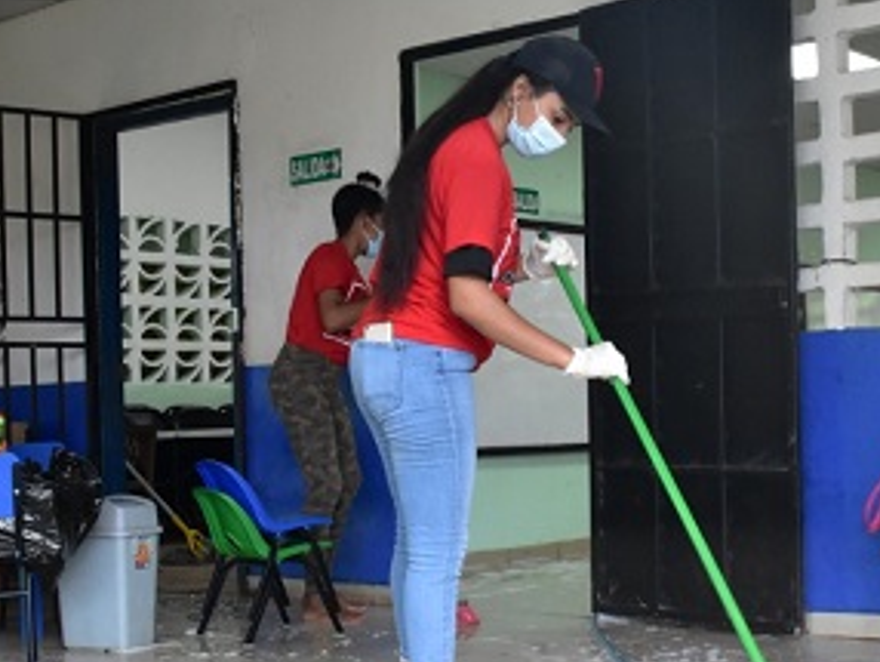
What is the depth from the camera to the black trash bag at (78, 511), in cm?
503.9
